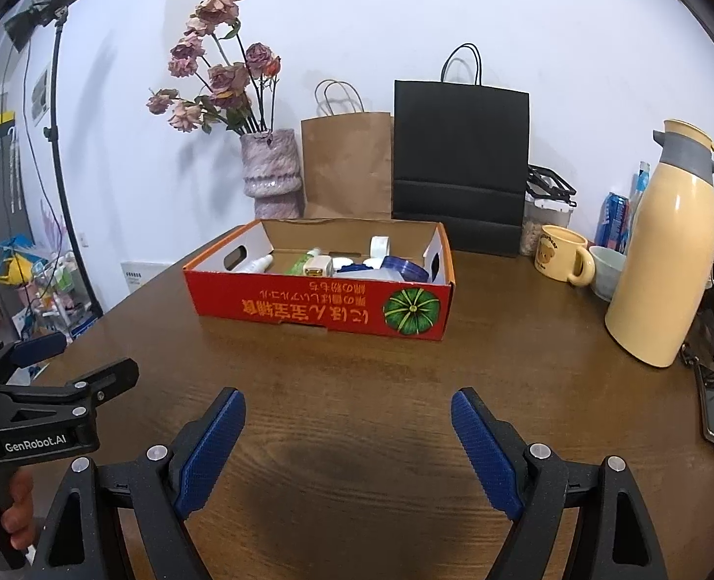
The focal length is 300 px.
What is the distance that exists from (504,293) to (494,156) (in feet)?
0.829

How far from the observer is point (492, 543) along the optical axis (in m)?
0.128

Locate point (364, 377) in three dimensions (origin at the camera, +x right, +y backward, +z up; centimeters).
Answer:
(0.8, -27.6, -8.2)

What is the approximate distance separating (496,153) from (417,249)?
0.768ft

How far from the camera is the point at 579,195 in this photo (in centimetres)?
52.7

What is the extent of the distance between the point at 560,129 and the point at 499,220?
28.3cm

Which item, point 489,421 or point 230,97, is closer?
point 489,421

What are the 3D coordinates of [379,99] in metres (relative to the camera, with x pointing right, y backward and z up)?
(0.050, -0.559, 0.414)

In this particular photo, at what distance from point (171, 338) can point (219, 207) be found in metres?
0.576

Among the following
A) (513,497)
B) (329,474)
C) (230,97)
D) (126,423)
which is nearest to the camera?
(513,497)

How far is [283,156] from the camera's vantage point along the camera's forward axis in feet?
1.906

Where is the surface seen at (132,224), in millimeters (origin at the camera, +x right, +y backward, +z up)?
(-870, -920, 269)

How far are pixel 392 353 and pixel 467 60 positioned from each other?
60.9 cm

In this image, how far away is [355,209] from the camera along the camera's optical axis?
620 millimetres

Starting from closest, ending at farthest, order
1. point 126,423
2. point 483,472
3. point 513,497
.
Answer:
point 513,497, point 483,472, point 126,423

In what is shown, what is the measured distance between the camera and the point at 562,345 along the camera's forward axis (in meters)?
0.300

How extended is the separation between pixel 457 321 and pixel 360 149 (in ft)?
1.336

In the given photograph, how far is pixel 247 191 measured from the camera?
2.005 ft

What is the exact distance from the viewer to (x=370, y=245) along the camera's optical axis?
517 mm

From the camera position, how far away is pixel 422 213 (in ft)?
1.807

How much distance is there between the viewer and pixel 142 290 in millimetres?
454

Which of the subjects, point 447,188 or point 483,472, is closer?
point 483,472
